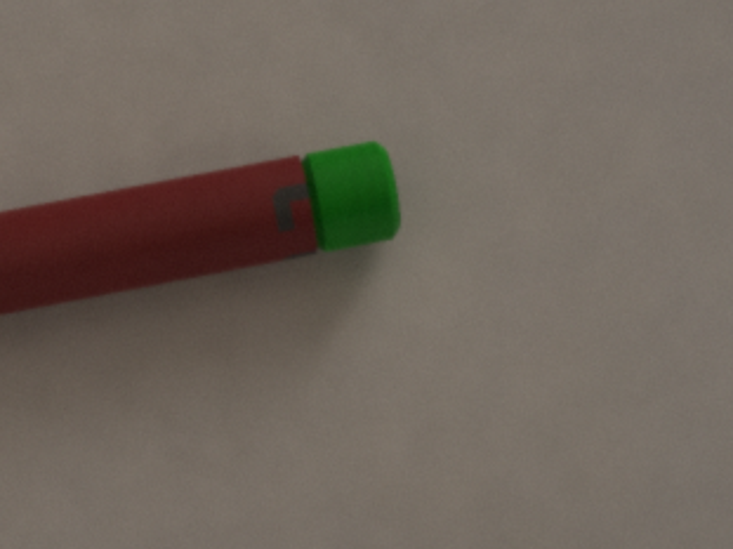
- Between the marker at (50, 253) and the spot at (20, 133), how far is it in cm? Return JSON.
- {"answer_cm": 2.3}
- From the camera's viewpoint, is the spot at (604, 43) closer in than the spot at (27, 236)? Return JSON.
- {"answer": false}
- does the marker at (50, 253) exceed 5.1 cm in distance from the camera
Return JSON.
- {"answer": true}
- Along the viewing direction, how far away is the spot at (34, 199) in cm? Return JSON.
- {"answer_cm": 13.7}
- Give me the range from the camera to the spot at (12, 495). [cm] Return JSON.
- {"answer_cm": 12.9}
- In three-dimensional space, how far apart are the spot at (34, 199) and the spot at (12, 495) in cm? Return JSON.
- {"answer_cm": 3.7}
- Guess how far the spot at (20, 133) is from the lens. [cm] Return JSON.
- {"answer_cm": 13.9}
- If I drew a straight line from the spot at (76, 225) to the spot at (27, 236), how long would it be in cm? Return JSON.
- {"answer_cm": 0.6}
